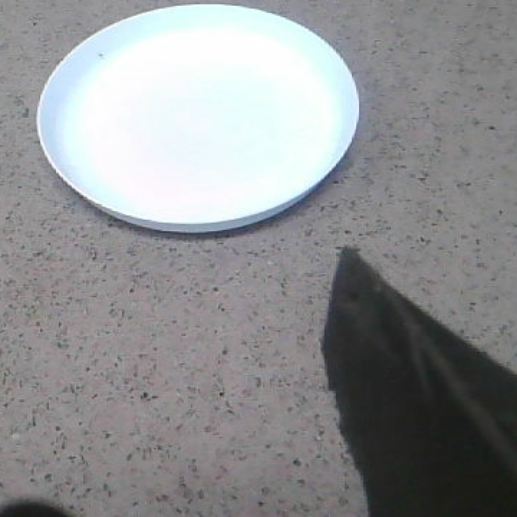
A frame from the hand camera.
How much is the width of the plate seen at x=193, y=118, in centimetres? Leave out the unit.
18.1

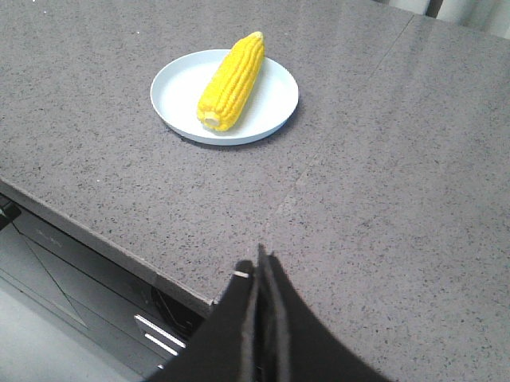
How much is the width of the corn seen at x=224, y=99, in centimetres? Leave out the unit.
4.7

